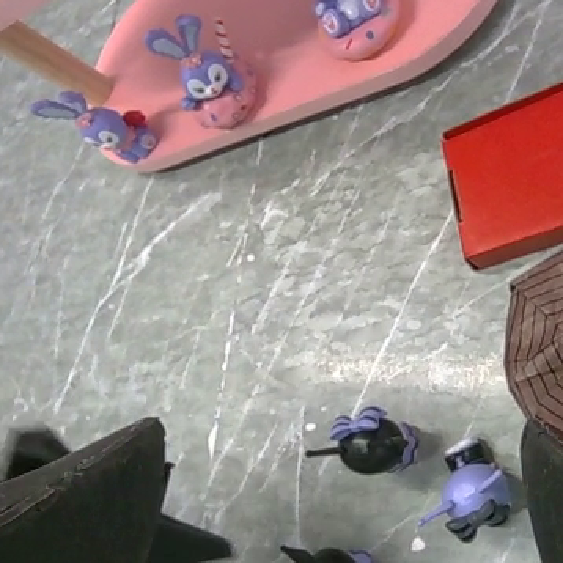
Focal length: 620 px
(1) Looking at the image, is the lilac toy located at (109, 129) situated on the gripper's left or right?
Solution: left
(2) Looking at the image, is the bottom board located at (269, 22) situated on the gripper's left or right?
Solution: left
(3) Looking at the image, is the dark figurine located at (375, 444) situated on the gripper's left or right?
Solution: right
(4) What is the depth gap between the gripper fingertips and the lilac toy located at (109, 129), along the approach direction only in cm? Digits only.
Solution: 35.4
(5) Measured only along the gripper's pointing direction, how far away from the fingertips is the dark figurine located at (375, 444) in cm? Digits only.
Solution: 9.7
